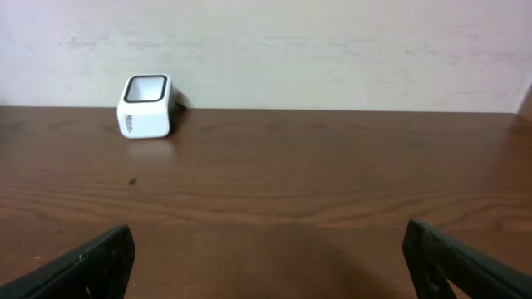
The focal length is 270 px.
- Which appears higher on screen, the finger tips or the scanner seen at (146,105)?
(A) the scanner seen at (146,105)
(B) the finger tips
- A
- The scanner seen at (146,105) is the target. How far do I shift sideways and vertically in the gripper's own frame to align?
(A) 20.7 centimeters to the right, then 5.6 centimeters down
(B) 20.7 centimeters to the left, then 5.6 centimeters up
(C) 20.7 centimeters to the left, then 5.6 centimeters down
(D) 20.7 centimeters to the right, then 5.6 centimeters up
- C
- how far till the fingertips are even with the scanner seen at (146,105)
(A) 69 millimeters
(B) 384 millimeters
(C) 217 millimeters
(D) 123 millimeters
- B
